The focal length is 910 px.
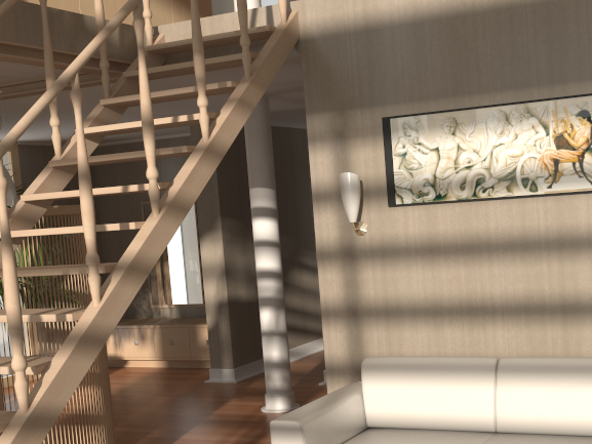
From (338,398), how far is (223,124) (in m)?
1.46

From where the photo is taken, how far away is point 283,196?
30.5 feet

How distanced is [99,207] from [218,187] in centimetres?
257

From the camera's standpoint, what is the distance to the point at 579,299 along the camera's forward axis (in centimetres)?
451

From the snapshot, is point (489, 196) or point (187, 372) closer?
point (489, 196)

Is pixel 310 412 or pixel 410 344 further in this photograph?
pixel 410 344

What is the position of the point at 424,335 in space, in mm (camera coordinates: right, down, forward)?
(704, 626, 4942)

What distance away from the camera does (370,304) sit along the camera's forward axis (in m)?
5.09

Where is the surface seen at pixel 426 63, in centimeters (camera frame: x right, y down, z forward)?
(70, -85, 486)

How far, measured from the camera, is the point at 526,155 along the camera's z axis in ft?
15.1

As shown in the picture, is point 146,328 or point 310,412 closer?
point 310,412

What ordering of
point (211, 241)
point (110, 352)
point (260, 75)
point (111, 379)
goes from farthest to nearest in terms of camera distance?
point (110, 352)
point (111, 379)
point (211, 241)
point (260, 75)

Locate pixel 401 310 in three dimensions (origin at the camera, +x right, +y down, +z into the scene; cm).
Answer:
(59, 49, 500)

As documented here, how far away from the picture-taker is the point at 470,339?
4810mm

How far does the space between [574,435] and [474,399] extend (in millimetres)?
503

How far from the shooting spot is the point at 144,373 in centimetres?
922

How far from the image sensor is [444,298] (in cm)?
487

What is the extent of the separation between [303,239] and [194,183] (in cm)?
534

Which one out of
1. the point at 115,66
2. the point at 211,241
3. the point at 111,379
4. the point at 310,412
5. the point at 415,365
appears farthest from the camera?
the point at 111,379

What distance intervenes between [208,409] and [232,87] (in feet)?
10.8

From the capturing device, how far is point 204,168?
14.3 ft

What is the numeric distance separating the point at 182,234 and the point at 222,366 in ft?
6.41

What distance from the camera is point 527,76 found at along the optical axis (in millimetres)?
4590
